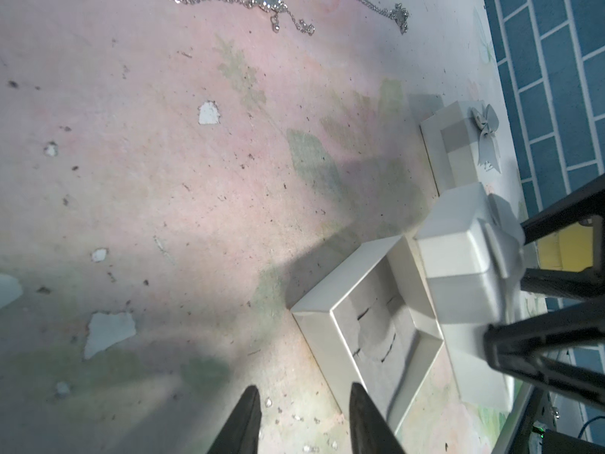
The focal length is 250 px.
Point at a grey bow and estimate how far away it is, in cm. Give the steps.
Pixel: (487, 122)
Edges: (484, 109), (491, 166)
Span in pixels = √((491 − 484)² + (166 − 109)²) = 57 px
Real span ≈ 5.1 cm
Depth = focal length × real span ÷ span in pixels = 250 × 5.1 ÷ 57 = 22.4 cm
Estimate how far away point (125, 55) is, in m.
0.100
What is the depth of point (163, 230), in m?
0.101
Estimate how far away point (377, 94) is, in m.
0.203
